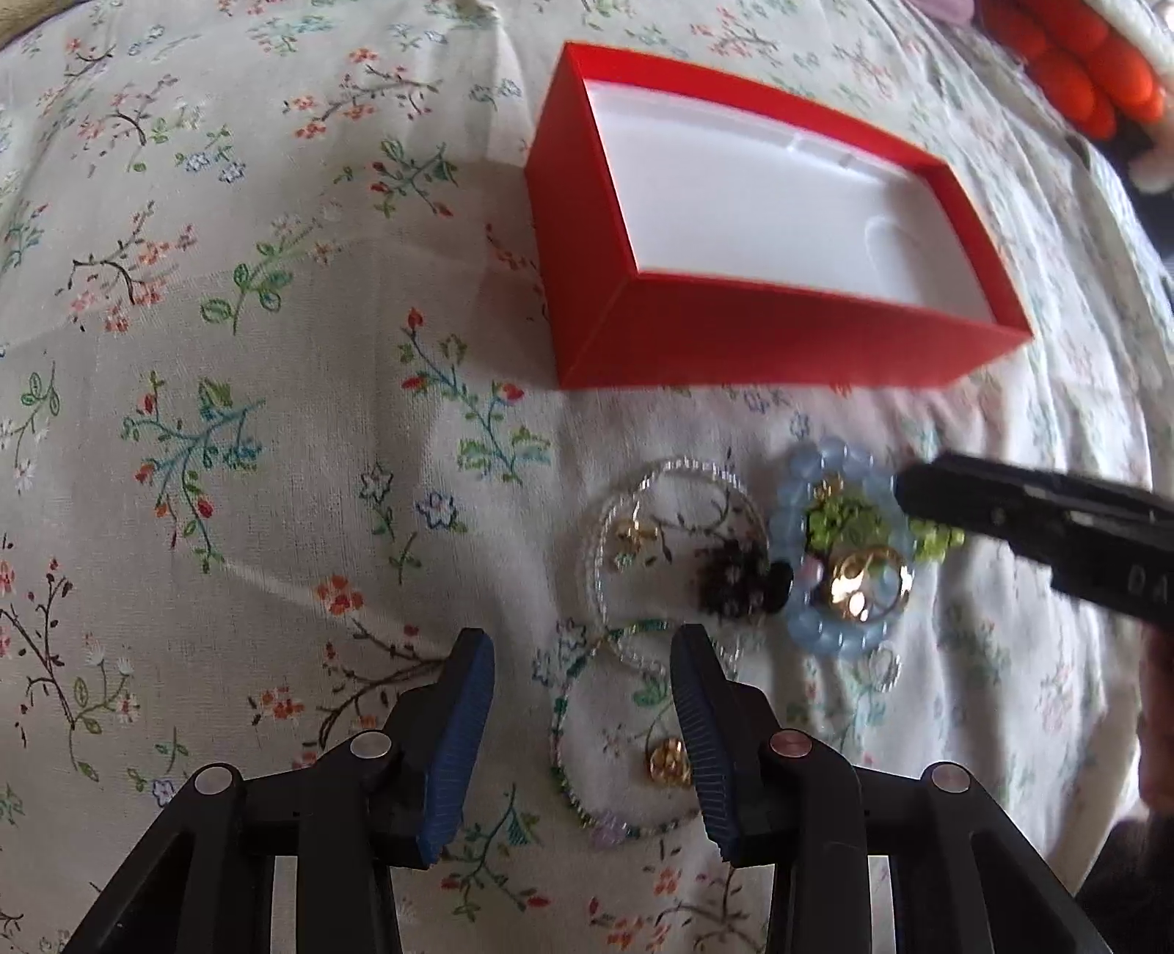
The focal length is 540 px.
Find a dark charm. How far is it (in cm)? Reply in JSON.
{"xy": [739, 581], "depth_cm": 14.7}
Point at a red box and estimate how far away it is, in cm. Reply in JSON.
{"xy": [633, 319], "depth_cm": 11.8}
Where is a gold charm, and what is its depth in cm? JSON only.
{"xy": [670, 766], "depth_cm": 13.5}
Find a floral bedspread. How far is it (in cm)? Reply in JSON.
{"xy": [291, 445], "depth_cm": 12.1}
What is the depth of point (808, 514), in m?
0.164
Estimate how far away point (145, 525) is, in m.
0.106
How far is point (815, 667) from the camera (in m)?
0.155
